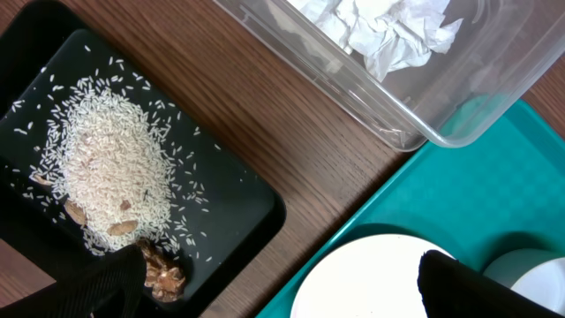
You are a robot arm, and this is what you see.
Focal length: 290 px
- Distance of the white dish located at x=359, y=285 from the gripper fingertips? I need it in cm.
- About 23.3cm.
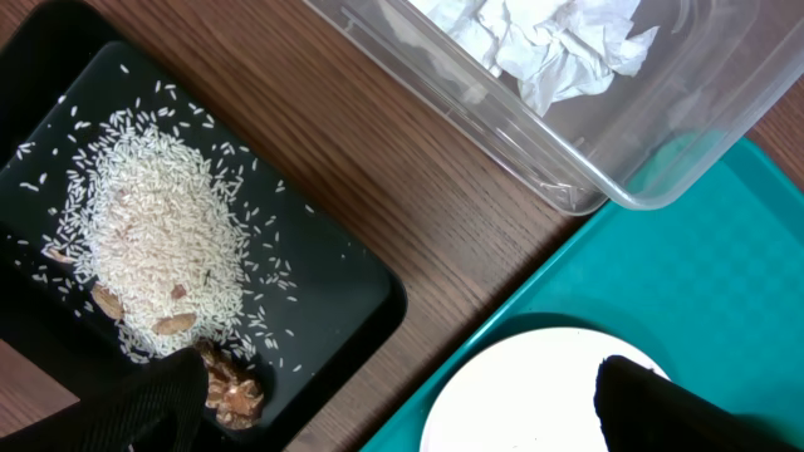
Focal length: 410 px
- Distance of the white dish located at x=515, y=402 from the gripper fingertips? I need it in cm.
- About 23.2cm.
